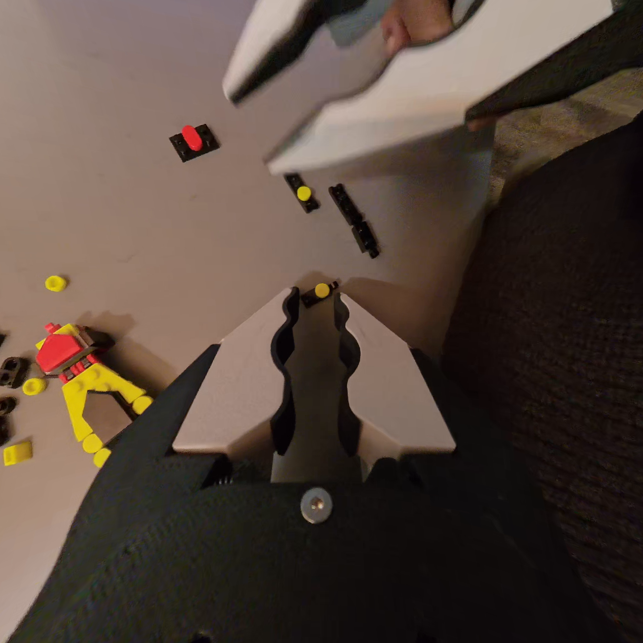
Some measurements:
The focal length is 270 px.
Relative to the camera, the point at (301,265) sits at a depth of 15.8 centimetres.
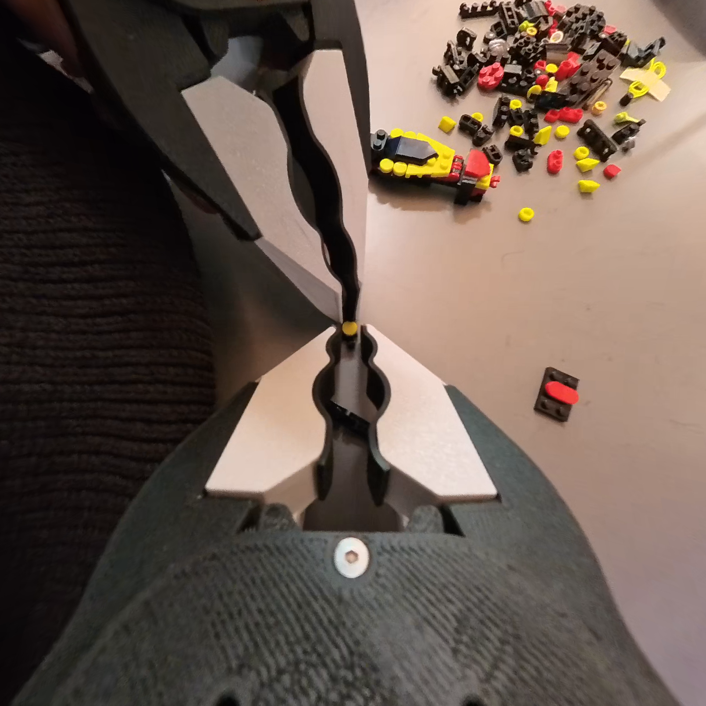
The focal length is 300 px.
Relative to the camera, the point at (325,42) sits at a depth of 10.0 centimetres.
